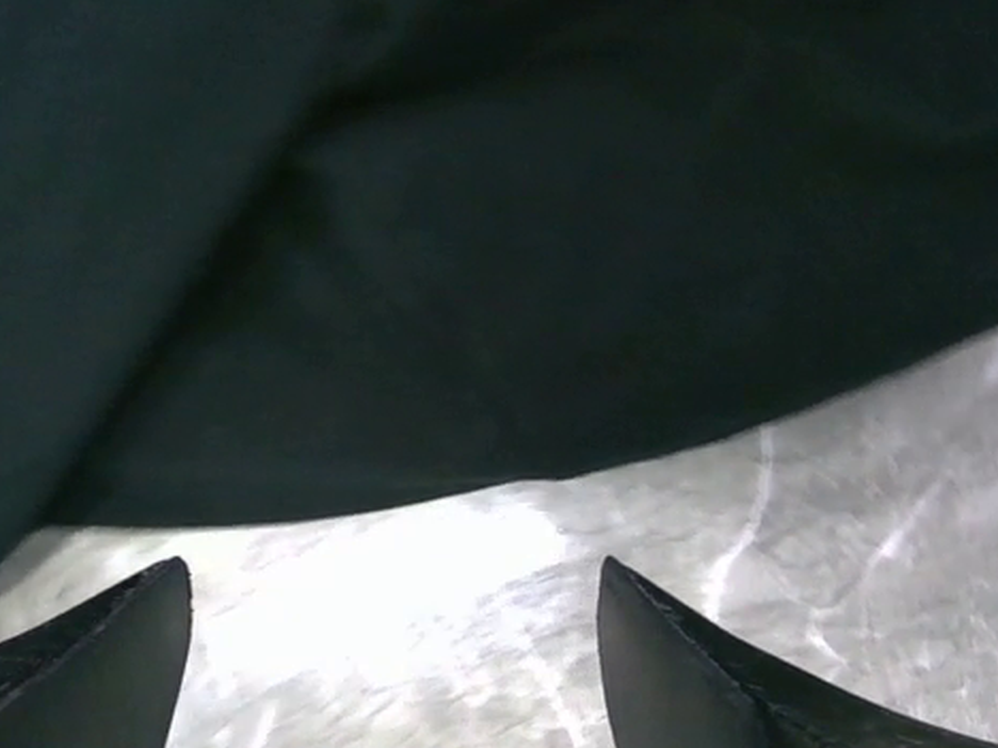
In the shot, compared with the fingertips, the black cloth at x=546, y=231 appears higher.
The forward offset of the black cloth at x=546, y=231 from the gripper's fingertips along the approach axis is 3.1 in.
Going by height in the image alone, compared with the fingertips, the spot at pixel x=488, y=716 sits lower.
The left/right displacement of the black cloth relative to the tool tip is 1.3 in to the right.
